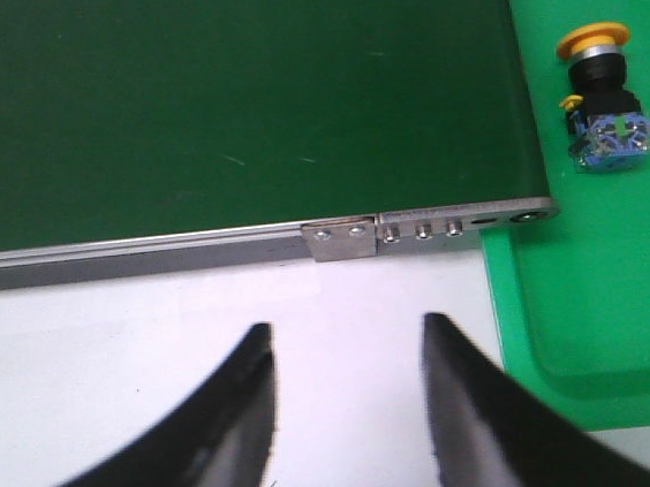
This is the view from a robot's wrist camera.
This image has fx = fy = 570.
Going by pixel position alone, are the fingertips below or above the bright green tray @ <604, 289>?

In the image, the fingertips are below the bright green tray @ <604, 289>.

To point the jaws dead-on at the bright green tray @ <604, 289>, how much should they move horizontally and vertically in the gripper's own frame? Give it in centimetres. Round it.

Aligning the claw with the bright green tray @ <604, 289> in the end effector's frame takes 13 centimetres right and 7 centimetres down.

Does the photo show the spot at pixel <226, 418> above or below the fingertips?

The spot at pixel <226, 418> appears below the fingertips in the photo.

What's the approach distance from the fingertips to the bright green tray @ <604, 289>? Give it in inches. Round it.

7 inches.

